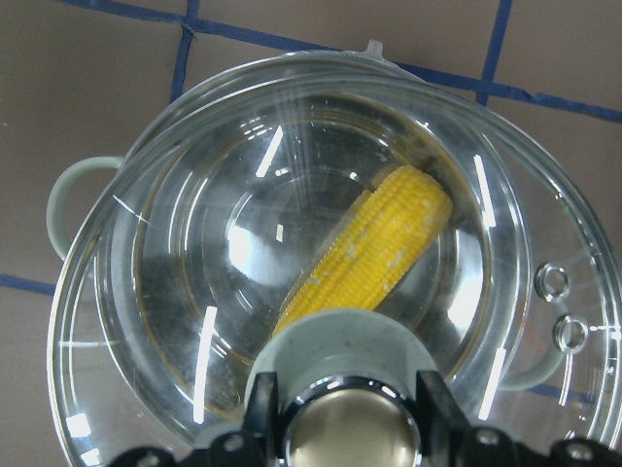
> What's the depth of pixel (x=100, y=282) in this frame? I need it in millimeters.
201 millimeters.
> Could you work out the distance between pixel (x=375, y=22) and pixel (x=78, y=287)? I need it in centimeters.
29.5 centimeters.
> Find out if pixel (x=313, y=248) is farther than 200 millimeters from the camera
Yes.
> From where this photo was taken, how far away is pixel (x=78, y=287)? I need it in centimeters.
19.1 centimeters.
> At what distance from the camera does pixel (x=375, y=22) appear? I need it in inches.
14.2 inches.
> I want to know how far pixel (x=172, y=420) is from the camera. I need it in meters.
0.233 meters.
